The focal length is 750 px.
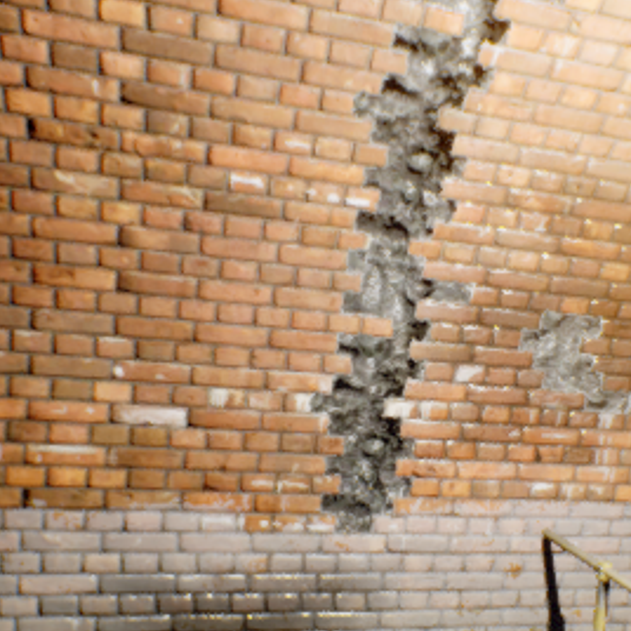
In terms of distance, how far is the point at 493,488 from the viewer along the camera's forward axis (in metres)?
3.53

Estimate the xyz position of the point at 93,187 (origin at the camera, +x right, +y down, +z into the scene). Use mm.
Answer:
(-827, -478, 3062)

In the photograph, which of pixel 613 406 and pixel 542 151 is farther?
pixel 613 406

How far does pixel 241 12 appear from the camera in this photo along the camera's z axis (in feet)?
8.99

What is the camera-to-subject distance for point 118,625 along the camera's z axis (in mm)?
3313

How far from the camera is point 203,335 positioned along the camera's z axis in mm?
3283

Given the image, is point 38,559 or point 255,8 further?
point 38,559

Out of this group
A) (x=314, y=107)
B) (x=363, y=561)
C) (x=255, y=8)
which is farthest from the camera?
(x=363, y=561)

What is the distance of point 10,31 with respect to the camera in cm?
277

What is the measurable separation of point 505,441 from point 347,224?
4.24ft

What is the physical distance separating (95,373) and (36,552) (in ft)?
2.59

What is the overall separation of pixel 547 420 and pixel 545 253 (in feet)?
2.71

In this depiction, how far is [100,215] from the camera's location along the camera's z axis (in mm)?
3109

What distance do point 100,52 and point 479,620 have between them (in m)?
2.95

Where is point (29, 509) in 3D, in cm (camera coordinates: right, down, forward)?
(-116, 82, 325)

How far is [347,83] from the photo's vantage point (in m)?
2.91

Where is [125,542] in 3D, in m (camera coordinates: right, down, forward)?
(-0.79, 0.99, 3.31)

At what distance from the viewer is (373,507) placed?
345 cm

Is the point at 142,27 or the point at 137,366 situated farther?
the point at 137,366

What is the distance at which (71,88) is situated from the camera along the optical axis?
9.47 feet

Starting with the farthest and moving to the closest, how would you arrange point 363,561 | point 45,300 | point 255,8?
point 363,561 > point 45,300 > point 255,8

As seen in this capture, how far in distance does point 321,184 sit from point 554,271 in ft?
3.77

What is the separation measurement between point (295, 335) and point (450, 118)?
1117mm
